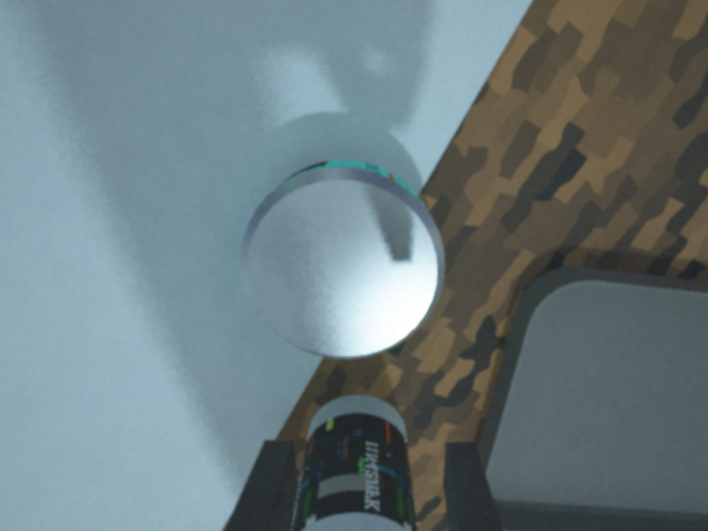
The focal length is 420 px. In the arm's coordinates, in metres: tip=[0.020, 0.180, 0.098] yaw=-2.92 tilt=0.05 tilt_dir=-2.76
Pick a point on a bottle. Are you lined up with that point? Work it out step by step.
Bottle: at (354, 489)
Where the gripper would land: (368, 338)
Gap right in the picture: about -0.007 m
Gap up in the picture: about -0.056 m
Picture right, in the arm's axes = (cos(yaw), sin(yaw)) = (cos(-2.92), sin(-2.92)) = (-0.976, -0.220)
Picture up, in the arm's axes = (-sin(yaw), cos(yaw)) = (0.220, -0.976)
Move = gap right * picture right + gap up * picture up = -0.007 * (-0.976, -0.220) + (-0.056) * (0.220, -0.976) = (-0.005, 0.056) m
Target = tip + move = (0.020, 0.180) + (-0.005, 0.056) = (0.015, 0.236) m
Length of the move = sqrt((-0.005)^2 + 0.056^2) = 0.056 m
Lined up (within 0.02 m)? 0.056 >= 0.02, so no
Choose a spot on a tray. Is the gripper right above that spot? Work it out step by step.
Tray: at (633, 411)
Where the gripper would land: (368, 338)
Gap right in the picture: about 0.151 m
Gap up in the picture: about -0.071 m
Picture right, in the arm's axes = (cos(yaw), sin(yaw)) = (cos(-2.92), sin(-2.92)) = (-0.976, -0.220)
Picture up, in the arm's axes = (-sin(yaw), cos(yaw)) = (0.220, -0.976)
Move = gap right * picture right + gap up * picture up = 0.151 * (-0.976, -0.220) + (-0.071) * (0.220, -0.976) = (-0.163, 0.036) m
Target = tip + move = (0.020, 0.180) + (-0.163, 0.036) = (-0.143, 0.216) m
Length of the move = sqrt((-0.163)^2 + 0.036^2) = 0.167 m
Lined up (within 0.02 m)? 0.167 >= 0.02, so no
